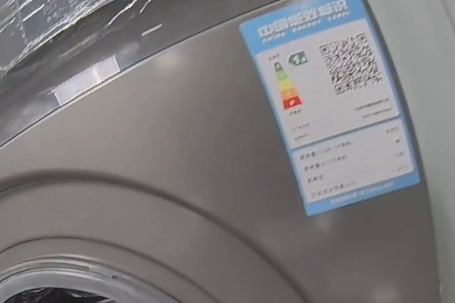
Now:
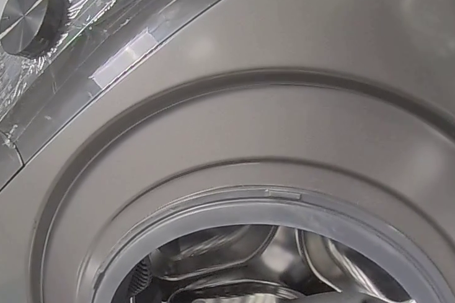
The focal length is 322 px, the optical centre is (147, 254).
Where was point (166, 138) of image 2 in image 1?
[21, 210]
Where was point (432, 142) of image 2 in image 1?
[231, 248]
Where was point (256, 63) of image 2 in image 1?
[83, 165]
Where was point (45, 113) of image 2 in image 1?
out of view
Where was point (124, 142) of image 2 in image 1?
out of view
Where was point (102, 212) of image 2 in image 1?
out of view
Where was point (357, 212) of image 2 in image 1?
[160, 295]
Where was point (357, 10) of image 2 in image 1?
[168, 128]
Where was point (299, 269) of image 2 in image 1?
out of view
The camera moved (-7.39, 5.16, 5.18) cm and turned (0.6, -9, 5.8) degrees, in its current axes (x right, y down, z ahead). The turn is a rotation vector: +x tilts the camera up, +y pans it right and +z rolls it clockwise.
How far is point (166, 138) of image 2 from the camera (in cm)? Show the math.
Same point in image 1: (21, 210)
Lens distortion: too large to triangulate
Estimated depth ≈ 20.0 cm
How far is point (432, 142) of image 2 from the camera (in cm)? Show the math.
Same point in image 1: (231, 248)
Lens distortion: too large to triangulate
Estimated depth ≈ 13.0 cm
